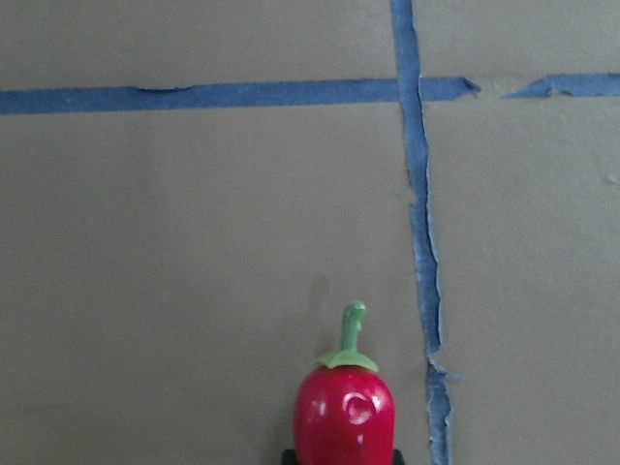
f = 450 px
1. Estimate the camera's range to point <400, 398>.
6.6 in.
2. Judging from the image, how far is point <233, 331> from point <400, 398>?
2.6 in.
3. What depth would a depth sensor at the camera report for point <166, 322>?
6.6 in.
